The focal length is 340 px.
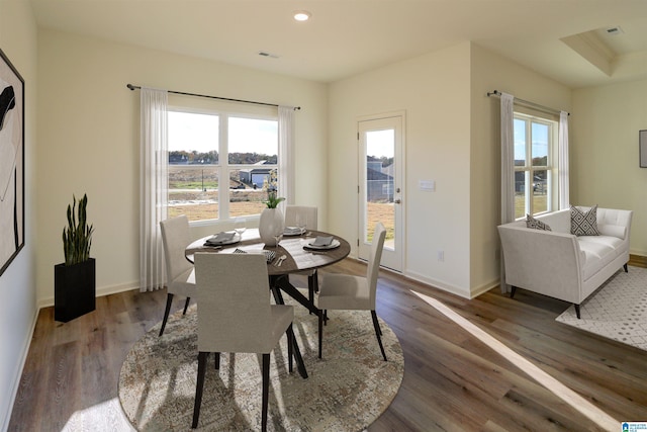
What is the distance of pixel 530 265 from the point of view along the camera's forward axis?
3449 mm

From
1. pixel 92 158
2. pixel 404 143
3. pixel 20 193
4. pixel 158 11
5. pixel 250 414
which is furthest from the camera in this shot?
pixel 404 143

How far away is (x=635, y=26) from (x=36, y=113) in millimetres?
6191

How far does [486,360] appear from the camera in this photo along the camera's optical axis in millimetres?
2461

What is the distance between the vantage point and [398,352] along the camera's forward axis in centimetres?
254

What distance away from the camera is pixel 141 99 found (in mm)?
3701

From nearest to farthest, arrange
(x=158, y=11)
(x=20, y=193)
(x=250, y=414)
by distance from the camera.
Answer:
1. (x=250, y=414)
2. (x=20, y=193)
3. (x=158, y=11)

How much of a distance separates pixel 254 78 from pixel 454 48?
2495 mm

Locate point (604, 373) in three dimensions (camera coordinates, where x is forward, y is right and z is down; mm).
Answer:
(2297, 1877, 1055)

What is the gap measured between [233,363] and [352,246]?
304cm

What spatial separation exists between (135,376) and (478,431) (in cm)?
208

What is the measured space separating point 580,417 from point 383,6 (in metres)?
3.10

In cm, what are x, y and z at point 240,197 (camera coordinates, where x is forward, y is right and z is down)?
(461, -112, -24)

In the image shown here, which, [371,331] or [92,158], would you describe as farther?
[92,158]

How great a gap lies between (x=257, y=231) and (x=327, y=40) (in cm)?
208

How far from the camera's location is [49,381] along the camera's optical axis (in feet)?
7.16

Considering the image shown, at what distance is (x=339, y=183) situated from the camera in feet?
17.4

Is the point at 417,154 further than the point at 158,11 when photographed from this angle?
Yes

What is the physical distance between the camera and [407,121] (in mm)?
4195

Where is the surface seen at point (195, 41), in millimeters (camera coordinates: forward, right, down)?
(3594, -1339, -1820)

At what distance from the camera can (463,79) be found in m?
3.59

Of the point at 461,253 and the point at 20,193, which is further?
the point at 461,253

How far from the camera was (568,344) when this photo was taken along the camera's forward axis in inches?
106
